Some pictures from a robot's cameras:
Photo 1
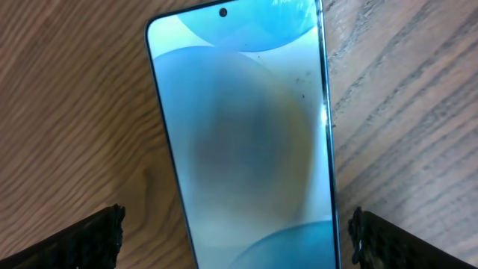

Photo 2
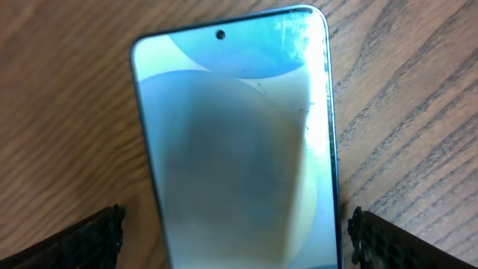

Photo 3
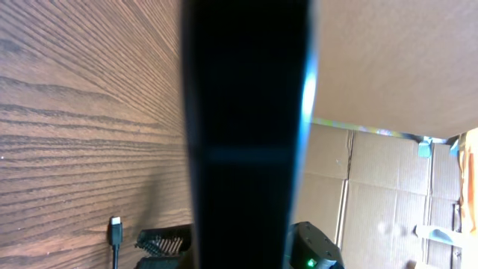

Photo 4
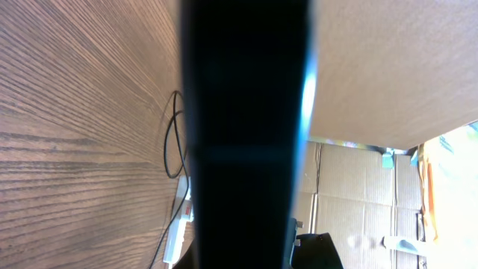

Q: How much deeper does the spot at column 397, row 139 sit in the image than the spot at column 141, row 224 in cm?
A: Around 43.7 centimetres, I think.
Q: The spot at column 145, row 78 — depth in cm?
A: 36.6 centimetres from the camera.
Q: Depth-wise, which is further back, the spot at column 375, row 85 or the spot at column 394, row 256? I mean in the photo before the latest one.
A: The spot at column 394, row 256 is the more distant one.
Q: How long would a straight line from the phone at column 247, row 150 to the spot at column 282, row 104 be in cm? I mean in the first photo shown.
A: Around 2.6 centimetres.
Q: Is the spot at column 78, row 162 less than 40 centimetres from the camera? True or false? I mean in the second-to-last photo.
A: True.
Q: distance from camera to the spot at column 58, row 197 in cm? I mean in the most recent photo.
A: I'd say 23.0 centimetres.
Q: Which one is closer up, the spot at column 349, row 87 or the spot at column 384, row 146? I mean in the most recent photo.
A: It looks like the spot at column 349, row 87 is nearer.
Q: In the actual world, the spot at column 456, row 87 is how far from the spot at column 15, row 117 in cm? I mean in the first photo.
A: The distance is about 22.5 centimetres.
